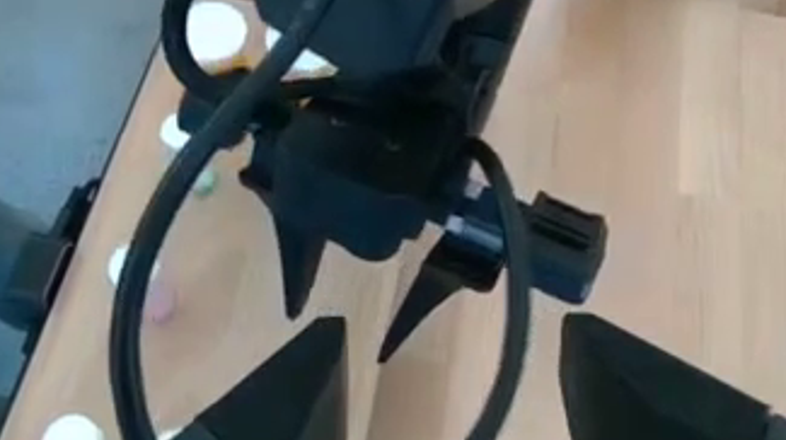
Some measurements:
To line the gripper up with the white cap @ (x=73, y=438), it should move 0.162 m left and 0.174 m down.
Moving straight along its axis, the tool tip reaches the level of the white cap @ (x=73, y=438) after 0.213 m.
